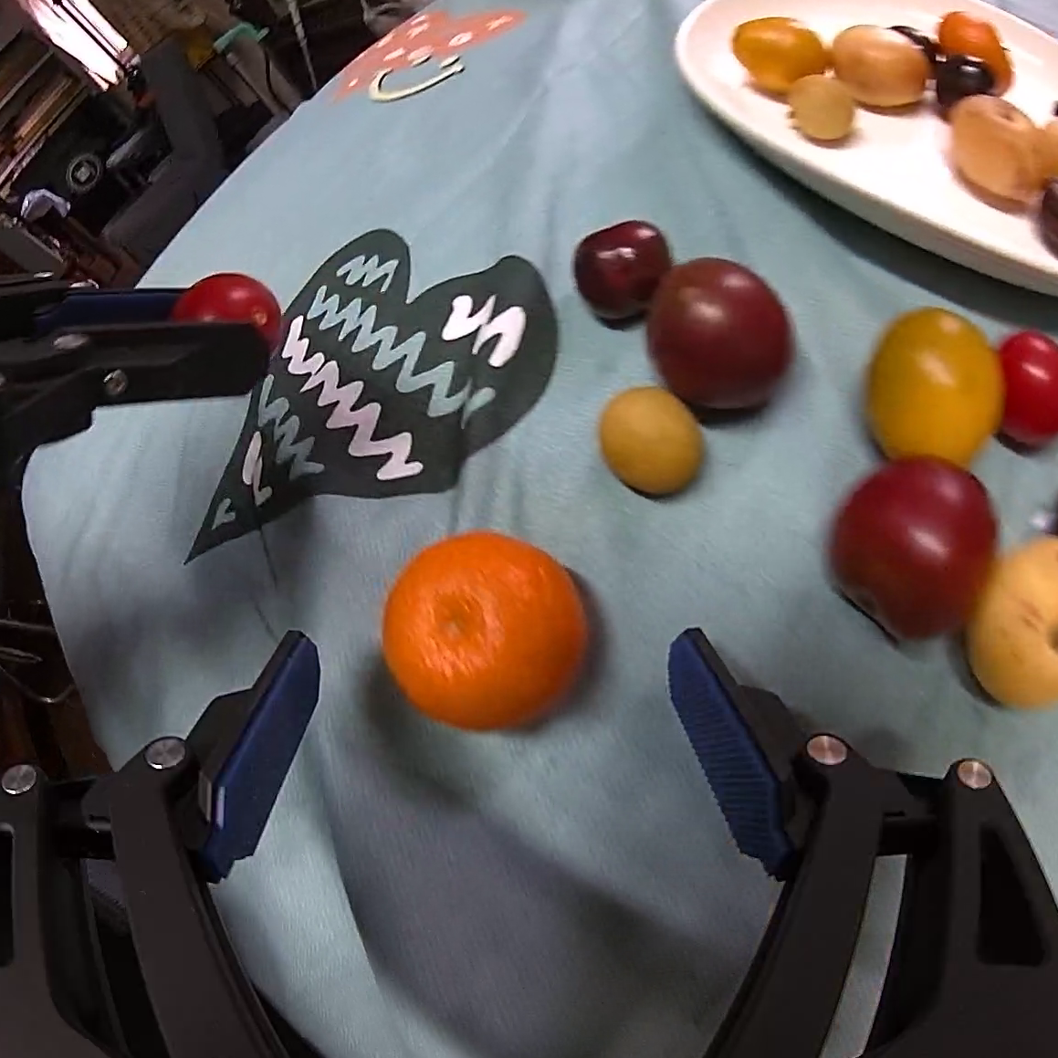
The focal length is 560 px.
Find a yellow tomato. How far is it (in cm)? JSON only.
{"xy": [933, 388], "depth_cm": 9.4}
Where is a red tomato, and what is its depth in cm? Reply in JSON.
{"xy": [223, 298], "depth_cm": 12.0}
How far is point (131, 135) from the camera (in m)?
2.411
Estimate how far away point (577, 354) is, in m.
0.165
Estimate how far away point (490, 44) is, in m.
0.279
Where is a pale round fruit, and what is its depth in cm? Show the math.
Position in the image: (649, 437)
Edge pixels: (611, 401), (691, 481)
Span in pixels = sqrt((691 - 611)^2 + (481 - 401)^2) = 113 px
Physical span: about 2.8 cm
Depth = focal length * physical span / span in pixels = 560 * 2.8 / 113 = 13.9 cm
